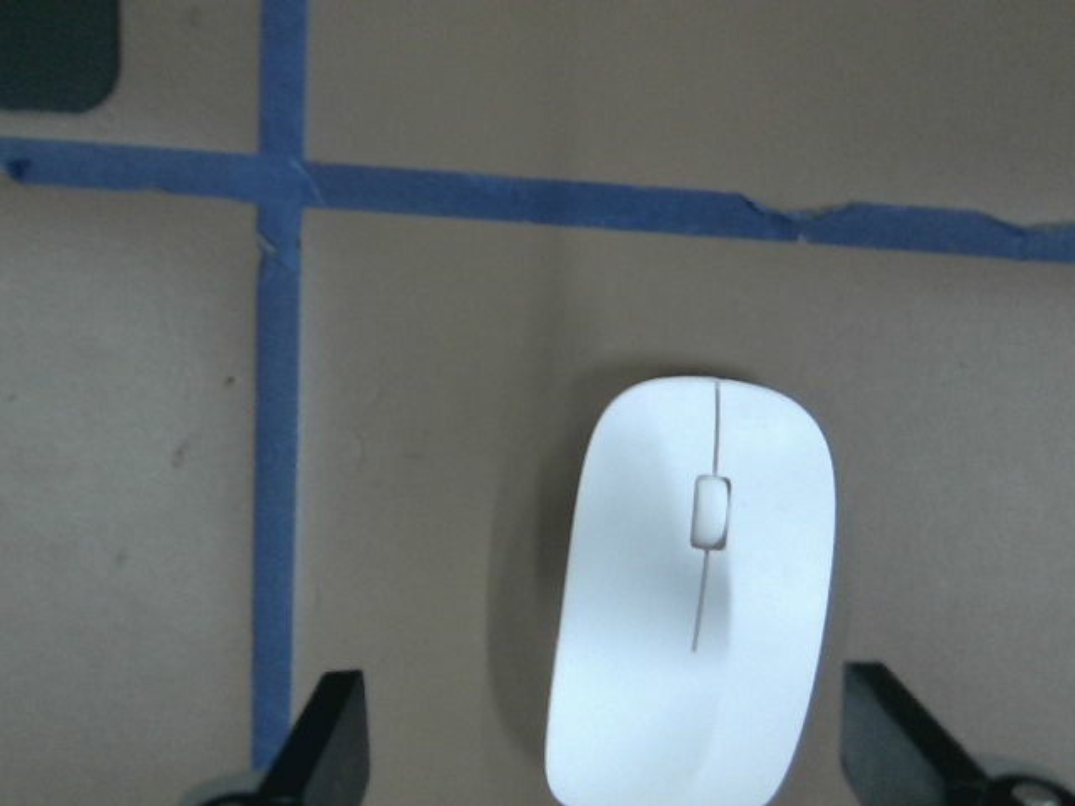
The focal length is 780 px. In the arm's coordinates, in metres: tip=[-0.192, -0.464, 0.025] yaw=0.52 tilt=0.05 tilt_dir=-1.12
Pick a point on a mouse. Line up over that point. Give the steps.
Mouse: at (699, 588)
Where the gripper would land: (594, 649)
Offset right in the picture: about 0.023 m
Offset up in the picture: about 0.014 m
Picture right, in the arm's axes = (cos(yaw), sin(yaw)) = (cos(0.52), sin(0.52)) = (0.868, 0.497)
Picture up, in the arm's axes = (-sin(yaw), cos(yaw)) = (-0.497, 0.868)
Move = offset right * picture right + offset up * picture up = 0.023 * (0.868, 0.497) + 0.014 * (-0.497, 0.868) = (0.013, 0.024) m
Target = tip + move = (-0.192, -0.464) + (0.013, 0.024) = (-0.179, -0.440) m
Length of the move = sqrt(0.013^2 + 0.024^2) = 0.027 m
Lined up already (within 0.02 m)? 0.027 >= 0.02, so no
